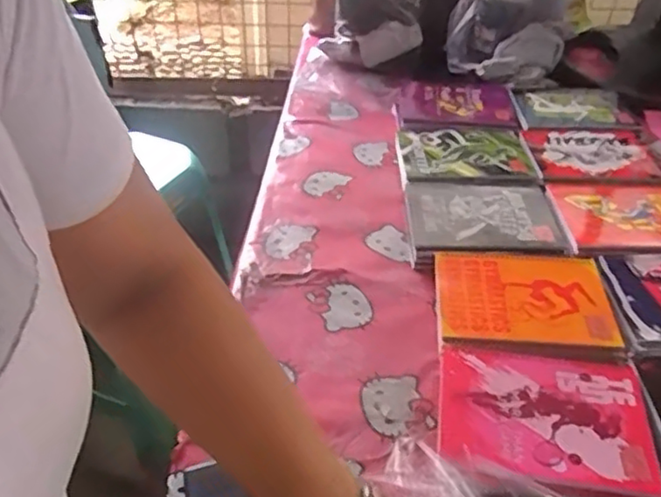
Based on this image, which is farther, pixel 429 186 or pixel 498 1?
pixel 498 1

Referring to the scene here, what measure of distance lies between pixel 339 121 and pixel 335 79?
0.151m

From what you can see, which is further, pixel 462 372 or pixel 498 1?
pixel 498 1

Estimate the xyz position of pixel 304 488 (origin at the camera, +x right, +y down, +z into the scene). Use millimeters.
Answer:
(-16, 148, 396)

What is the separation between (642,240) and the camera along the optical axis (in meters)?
0.840

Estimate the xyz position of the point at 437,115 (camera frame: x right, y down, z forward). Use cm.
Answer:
(18.5, -23.0, 110.9)

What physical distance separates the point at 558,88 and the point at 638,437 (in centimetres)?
74.7

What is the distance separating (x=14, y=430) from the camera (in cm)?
24.6

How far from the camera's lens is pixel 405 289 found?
815mm

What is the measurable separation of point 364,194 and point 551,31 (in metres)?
0.576

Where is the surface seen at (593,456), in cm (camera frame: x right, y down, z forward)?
(24.1, 19.1, 59.2)

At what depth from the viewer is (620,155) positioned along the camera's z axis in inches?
39.38

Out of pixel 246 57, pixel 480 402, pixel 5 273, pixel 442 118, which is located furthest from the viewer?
pixel 246 57

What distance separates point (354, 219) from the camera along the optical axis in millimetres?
919

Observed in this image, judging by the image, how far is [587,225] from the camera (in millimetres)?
873

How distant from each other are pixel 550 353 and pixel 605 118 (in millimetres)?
562

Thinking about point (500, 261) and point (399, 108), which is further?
point (399, 108)

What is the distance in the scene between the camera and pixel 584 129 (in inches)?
41.42

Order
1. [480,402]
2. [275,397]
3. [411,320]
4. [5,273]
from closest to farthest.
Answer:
[5,273] < [275,397] < [480,402] < [411,320]

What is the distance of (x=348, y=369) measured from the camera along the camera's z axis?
719mm

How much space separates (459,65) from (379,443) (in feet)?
2.802

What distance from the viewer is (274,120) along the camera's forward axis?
1.647m

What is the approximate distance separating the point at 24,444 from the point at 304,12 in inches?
54.45
